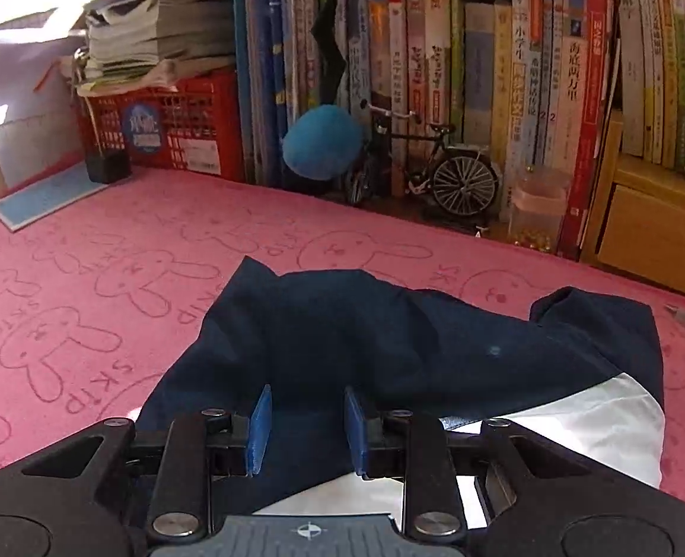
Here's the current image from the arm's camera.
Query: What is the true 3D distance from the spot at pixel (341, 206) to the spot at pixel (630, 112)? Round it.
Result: 0.30 meters
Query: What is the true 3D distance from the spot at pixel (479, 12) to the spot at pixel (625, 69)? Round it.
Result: 0.14 meters
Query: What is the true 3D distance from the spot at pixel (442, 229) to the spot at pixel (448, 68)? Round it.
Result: 0.15 meters
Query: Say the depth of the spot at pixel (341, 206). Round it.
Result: 0.43 meters
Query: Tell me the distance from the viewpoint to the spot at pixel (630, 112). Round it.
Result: 0.32 meters
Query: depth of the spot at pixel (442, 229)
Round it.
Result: 0.40 meters
